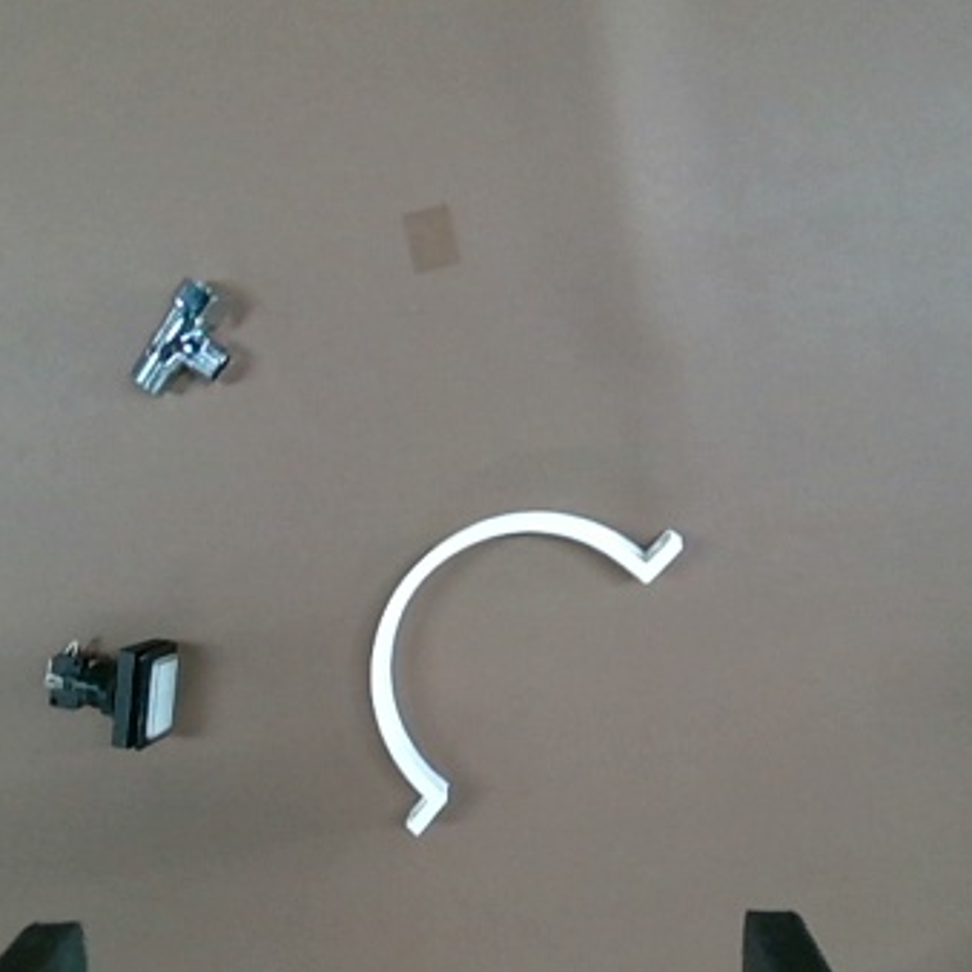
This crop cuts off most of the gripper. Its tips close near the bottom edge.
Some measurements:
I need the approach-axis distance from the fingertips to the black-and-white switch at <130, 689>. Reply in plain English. The forward offset of the black-and-white switch at <130, 689> from the gripper's fingertips along the gripper's axis is 37.9 centimeters.
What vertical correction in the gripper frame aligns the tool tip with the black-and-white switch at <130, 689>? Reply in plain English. The up/down offset of the black-and-white switch at <130, 689> from the tool axis, in the gripper's frame, is 5.5 centimeters down.
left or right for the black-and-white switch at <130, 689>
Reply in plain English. For alignment with the black-and-white switch at <130, 689>, the direction of travel is left.
